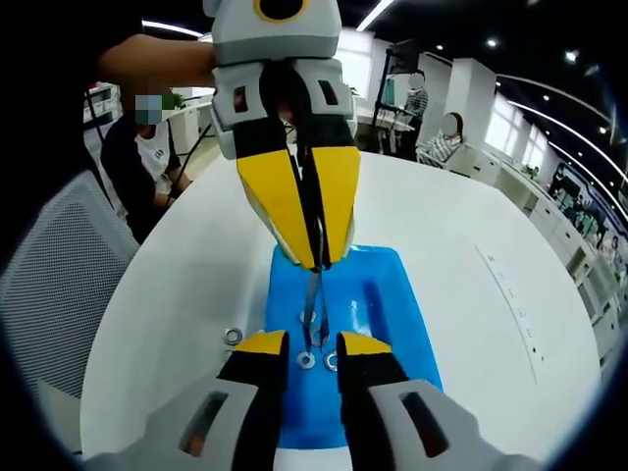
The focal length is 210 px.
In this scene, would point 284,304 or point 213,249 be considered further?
point 213,249

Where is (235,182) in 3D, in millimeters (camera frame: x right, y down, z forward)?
(-161, -118, 389)

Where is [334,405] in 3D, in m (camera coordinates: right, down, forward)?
(0.015, 0.134, 0.128)

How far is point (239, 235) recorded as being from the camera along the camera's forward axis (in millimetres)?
273

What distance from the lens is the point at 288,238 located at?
2.82 inches

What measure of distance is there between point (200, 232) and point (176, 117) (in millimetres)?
3167

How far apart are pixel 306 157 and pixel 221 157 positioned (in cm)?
51.9

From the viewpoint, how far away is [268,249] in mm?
258

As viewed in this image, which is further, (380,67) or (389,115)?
(380,67)

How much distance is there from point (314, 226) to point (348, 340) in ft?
0.196

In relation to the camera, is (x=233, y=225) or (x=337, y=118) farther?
(x=233, y=225)

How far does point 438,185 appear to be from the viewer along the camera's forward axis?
518 mm

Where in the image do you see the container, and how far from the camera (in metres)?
(388,293), 0.196 metres

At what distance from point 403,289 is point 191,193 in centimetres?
38.7

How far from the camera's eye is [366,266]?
21.3cm

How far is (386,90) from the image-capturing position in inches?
53.30

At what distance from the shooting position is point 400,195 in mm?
421

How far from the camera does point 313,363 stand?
6.08 inches
